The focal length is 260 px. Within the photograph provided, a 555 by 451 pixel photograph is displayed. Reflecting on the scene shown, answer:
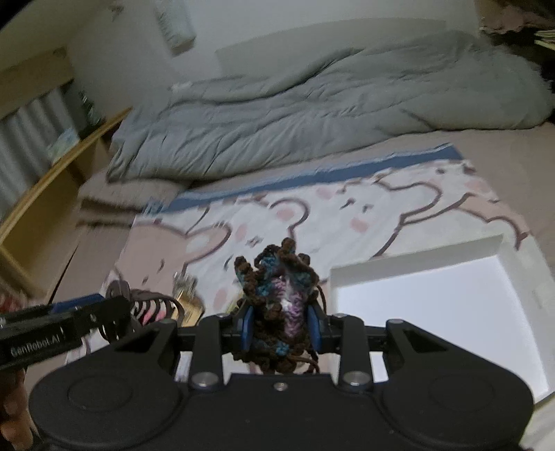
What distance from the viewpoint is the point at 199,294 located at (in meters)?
0.486

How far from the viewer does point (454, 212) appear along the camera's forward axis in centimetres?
42.9

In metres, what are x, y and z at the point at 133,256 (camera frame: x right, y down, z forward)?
(-0.403, 0.044, 0.614)

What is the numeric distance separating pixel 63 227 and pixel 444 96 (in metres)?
1.593

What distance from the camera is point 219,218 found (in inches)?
24.77

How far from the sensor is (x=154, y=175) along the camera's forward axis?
767 mm

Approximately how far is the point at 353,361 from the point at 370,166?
0.641 m

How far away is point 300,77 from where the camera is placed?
2.959ft

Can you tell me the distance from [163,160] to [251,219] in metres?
0.399

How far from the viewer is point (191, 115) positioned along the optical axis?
85.2 cm

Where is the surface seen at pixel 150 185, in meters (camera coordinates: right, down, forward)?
(-0.445, -0.186, 0.769)

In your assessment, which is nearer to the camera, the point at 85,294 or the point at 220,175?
the point at 85,294

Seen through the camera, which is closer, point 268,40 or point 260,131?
point 260,131

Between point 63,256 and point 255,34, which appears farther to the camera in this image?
point 255,34

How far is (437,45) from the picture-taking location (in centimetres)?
69.1

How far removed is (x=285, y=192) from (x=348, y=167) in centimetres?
19.0

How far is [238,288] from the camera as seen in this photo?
18.32 inches

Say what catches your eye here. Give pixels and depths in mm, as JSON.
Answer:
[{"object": "white open box", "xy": [434, 305], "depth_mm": 328}]
